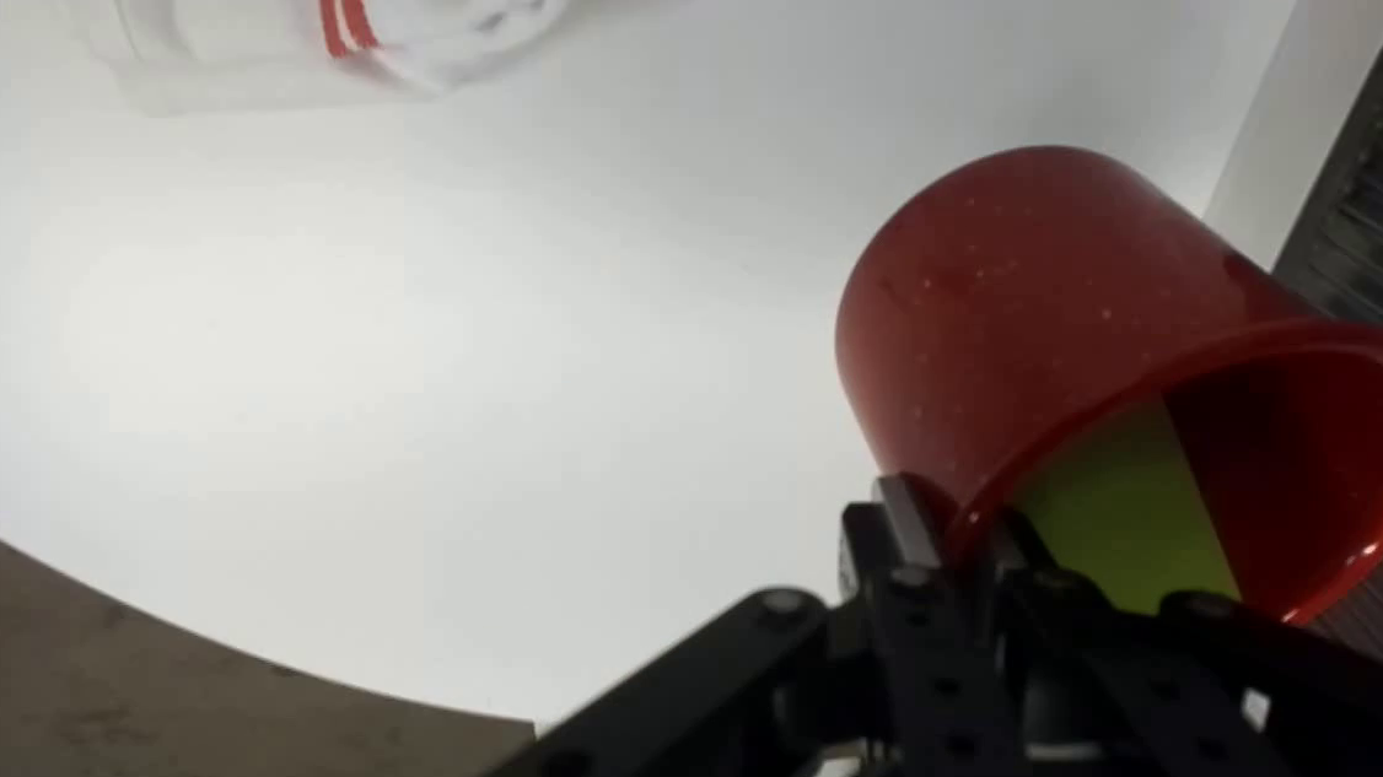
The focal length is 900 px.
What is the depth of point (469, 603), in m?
0.485
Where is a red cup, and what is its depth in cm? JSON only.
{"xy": [1049, 305], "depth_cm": 14.8}
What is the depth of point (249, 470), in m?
0.403
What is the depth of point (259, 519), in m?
0.419
